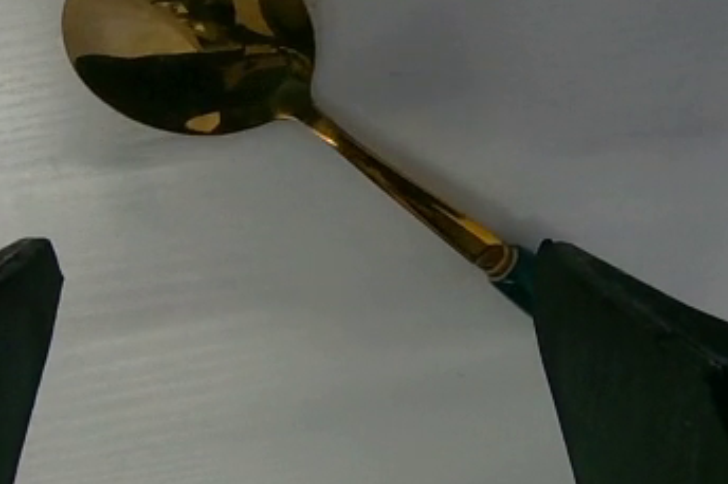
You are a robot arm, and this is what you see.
The camera's distance to the spoon comes out to 147 millimeters.
To grasp the spoon, the jaws have to slide left.
